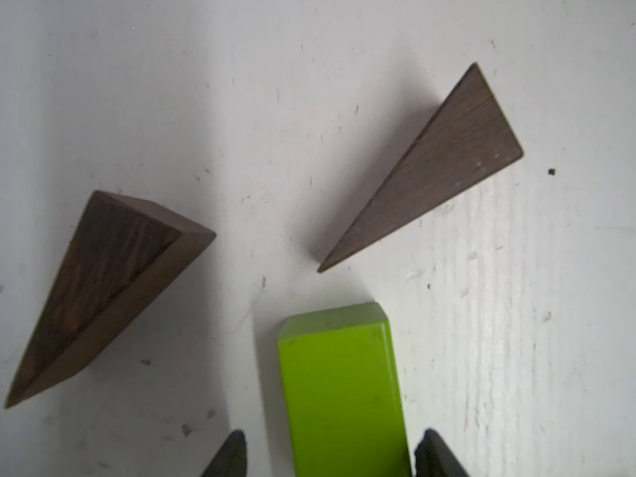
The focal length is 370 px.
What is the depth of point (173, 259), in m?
0.11
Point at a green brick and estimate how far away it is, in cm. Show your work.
Position in the image: (335, 345)
Edges: (294, 451), (405, 435)
Apparent size = √((405 − 294)² + (451 − 435)²) = 112 px
Actual size ≈ 3.0 cm
Distance from the camera = focal length × actual size ÷ apparent size = 370 × 3.0 ÷ 112 = 9.9 cm
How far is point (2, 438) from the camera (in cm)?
12.6
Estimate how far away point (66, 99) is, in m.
0.13
